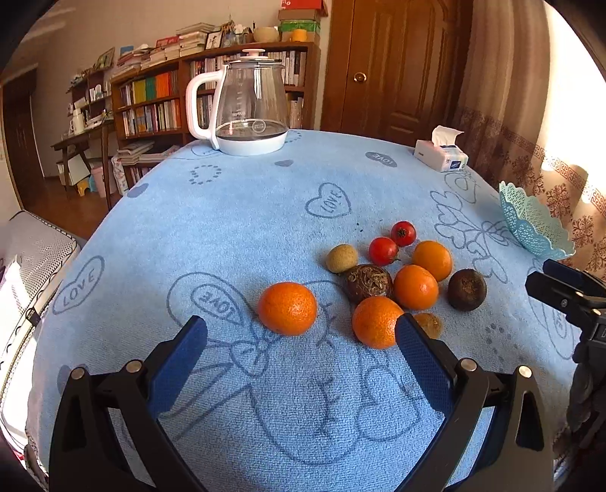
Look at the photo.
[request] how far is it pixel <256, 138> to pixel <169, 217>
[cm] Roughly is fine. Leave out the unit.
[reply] 23
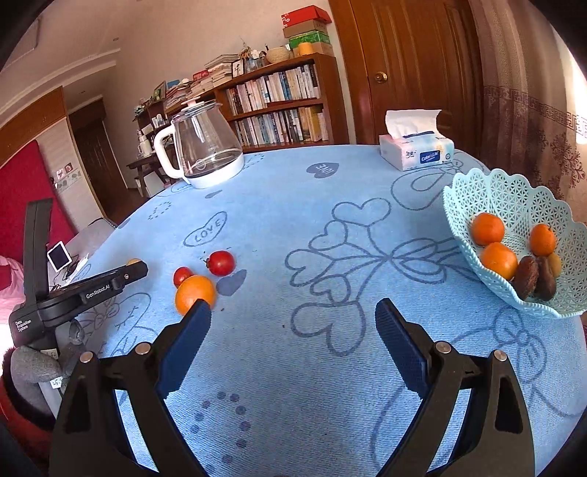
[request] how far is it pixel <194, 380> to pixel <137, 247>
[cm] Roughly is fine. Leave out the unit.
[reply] 28
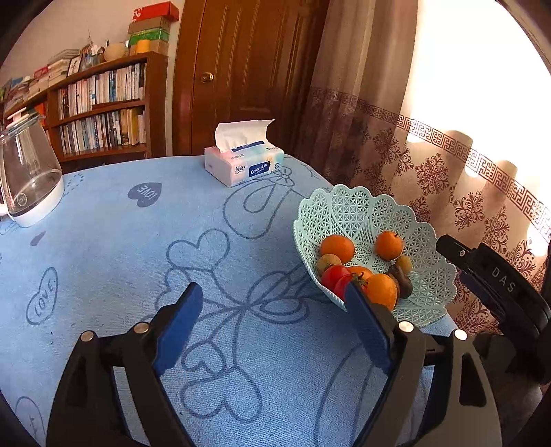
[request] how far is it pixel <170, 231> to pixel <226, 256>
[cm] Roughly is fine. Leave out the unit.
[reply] 8
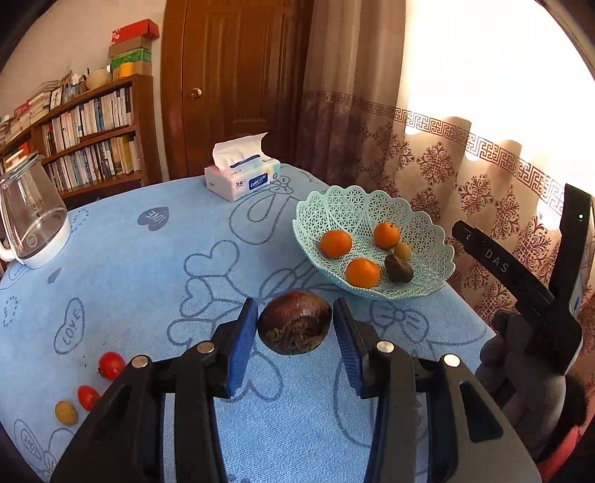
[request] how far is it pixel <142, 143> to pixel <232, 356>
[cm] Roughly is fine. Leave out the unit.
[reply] 123
